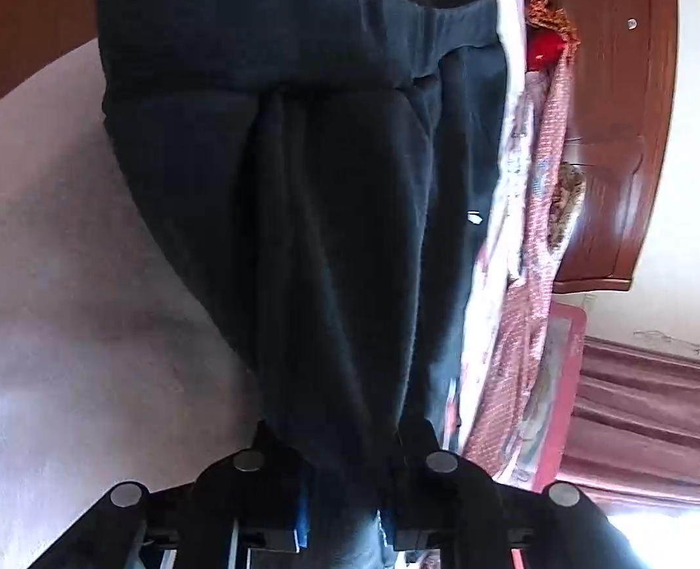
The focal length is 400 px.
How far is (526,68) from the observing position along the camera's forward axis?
929mm

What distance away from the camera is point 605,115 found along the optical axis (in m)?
1.344

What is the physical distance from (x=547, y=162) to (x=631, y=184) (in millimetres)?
933

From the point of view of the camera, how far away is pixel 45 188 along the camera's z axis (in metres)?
0.062

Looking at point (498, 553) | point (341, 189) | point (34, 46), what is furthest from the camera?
point (34, 46)

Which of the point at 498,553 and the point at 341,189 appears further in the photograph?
the point at 341,189

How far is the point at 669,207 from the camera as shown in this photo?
5.048ft

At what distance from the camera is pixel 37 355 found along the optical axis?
6.5 centimetres

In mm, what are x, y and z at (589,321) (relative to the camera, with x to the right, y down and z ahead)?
(1620, 243, 2363)

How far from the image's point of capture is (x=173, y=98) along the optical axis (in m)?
0.077

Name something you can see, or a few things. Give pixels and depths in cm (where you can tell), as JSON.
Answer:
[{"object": "wooden headboard", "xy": [615, 125], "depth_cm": 135.6}, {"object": "pants", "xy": [328, 216]}]

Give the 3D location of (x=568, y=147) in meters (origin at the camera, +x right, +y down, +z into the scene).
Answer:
(0.979, -0.611, 1.530)

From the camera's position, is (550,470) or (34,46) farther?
(550,470)

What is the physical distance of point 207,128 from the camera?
84 mm

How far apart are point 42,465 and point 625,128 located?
193.8 cm

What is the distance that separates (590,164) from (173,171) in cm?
192.8

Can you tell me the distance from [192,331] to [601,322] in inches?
110.93

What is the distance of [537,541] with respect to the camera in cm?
6.2
